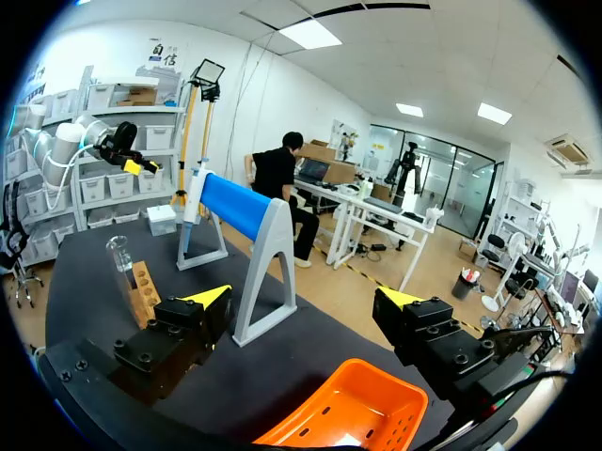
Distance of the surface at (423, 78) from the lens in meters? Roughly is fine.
2.0
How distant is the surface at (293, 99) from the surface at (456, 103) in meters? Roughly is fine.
3.0
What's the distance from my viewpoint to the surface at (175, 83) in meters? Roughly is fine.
1.5
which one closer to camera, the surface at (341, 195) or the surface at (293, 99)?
surface at (341, 195)
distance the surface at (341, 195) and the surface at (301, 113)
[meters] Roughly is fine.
2.3
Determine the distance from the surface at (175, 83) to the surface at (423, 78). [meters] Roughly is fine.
3.4
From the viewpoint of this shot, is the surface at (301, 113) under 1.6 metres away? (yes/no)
No
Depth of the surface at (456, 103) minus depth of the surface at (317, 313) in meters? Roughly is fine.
1.8
